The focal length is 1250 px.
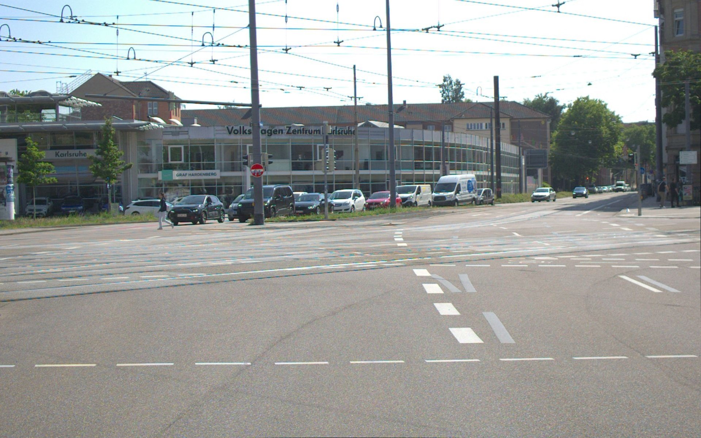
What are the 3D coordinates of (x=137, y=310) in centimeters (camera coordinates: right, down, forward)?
(-276, 124, 1635)

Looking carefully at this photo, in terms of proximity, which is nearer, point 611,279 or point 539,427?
point 539,427

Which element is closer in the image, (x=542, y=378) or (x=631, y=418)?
(x=631, y=418)

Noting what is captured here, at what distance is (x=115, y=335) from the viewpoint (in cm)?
1364

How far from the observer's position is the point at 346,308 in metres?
16.6

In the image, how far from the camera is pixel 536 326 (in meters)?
14.5

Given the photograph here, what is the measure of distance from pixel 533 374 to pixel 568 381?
432 mm

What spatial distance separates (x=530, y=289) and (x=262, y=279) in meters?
4.58

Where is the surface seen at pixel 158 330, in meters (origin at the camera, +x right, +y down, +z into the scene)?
(-2.13, 1.29, 14.02)

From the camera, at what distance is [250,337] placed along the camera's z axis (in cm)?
1347

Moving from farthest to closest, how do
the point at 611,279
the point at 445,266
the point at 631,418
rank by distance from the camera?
the point at 445,266 > the point at 611,279 > the point at 631,418

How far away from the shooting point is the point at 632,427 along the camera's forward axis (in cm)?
828

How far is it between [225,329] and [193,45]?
63.0 ft

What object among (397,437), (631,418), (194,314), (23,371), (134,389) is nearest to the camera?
(397,437)

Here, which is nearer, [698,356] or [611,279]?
[698,356]

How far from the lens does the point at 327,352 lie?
12.2 metres

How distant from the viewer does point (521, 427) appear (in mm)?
8238

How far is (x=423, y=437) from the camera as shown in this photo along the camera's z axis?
26.2 ft

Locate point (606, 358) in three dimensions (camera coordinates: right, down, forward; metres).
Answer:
(2.42, 1.35, 11.73)

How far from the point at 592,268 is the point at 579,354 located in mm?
11473

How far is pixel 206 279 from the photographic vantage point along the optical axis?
21.1 meters

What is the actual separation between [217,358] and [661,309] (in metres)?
7.08

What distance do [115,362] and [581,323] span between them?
19.4 feet
